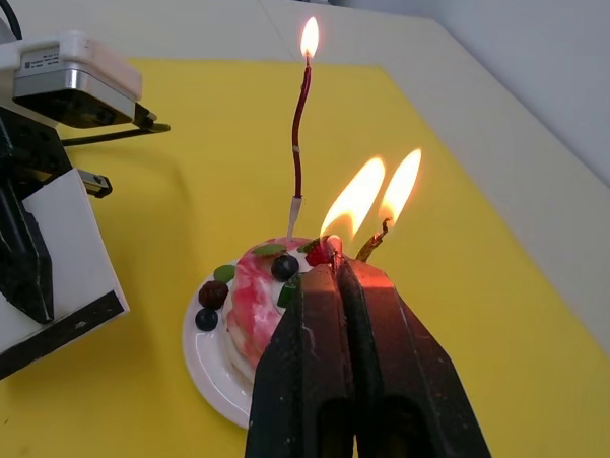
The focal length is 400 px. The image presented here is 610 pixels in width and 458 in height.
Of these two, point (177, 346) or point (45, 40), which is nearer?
point (45, 40)

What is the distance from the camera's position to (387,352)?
6.5cm

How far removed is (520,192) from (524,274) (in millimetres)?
134

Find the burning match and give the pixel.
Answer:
(333, 246)

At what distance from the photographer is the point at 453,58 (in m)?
0.678

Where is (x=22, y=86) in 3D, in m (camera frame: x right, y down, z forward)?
(-0.127, -0.064, 0.177)

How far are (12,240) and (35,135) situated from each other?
5.6 centimetres

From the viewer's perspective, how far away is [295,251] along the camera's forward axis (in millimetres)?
204

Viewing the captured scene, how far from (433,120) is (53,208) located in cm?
46.4

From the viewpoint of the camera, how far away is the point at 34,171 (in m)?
0.193

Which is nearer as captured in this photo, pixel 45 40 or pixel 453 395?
pixel 453 395

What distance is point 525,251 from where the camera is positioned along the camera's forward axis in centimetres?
40.4

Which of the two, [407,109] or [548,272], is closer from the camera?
[548,272]

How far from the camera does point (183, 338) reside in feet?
0.763

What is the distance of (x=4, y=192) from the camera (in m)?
0.182

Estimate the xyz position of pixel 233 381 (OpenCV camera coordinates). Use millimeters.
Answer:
(-39, 84, 219)

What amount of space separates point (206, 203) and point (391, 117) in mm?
279

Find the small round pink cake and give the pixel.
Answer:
(274, 296)

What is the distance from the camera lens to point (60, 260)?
18.1cm
